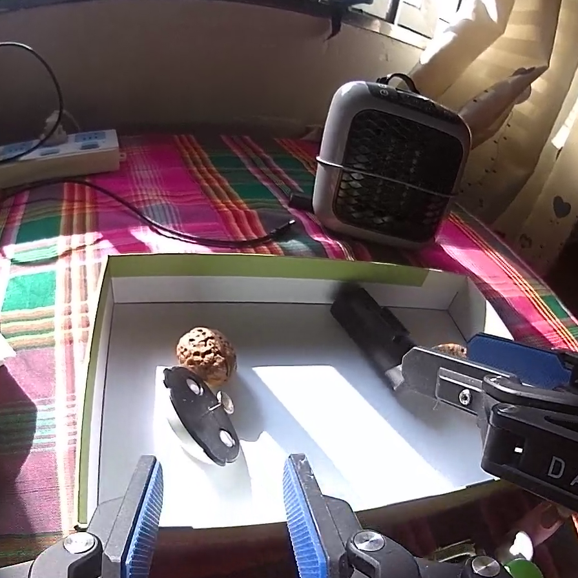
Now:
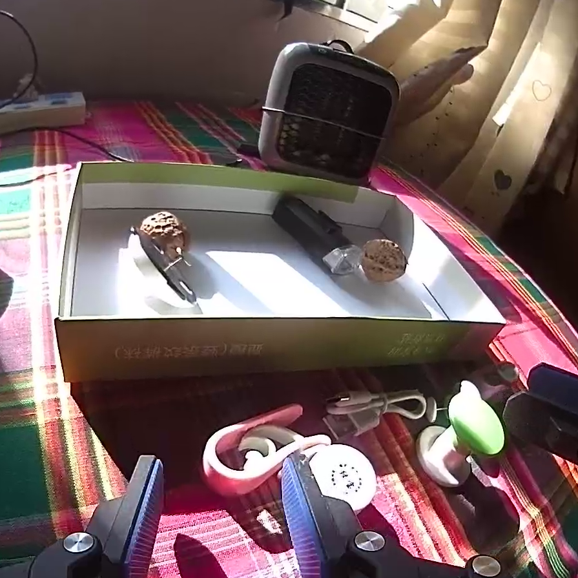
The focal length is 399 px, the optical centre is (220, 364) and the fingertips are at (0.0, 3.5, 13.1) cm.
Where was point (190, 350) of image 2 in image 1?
[227, 540]
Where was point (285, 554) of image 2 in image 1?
out of view
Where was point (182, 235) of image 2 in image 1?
[225, 362]
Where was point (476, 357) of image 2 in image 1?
[536, 493]
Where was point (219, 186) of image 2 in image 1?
[270, 277]
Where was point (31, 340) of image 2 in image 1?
[58, 495]
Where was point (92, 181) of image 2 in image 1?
[123, 275]
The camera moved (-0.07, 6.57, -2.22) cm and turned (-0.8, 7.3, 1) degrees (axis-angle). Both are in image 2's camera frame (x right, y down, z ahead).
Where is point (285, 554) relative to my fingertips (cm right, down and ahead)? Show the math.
Same point in image 1: out of view, so can't triangulate
Estimated depth ≈ 12.8 cm
Right of the camera ≈ 2.3 cm
Down from the camera ≈ 6.7 cm
From the fingertips = (right, down, depth) - fingertips = (2.3, 6.7, 12.8) - (0.0, 3.5, 13.1) = (2.3, 3.2, -0.3) cm
Between the fingers? no
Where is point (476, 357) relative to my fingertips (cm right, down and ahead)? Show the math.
Same point in image 1: (536, 493)
Lens distortion: too large to triangulate
Estimated depth ≈ 21.3 cm
Right of the camera ≈ 16.1 cm
Down from the camera ≈ -0.5 cm
From the fingertips = (right, down, depth) - fingertips = (16.1, -0.5, 21.3) - (0.0, 3.5, 13.1) = (16.1, -4.0, 8.2) cm
Between the fingers? no
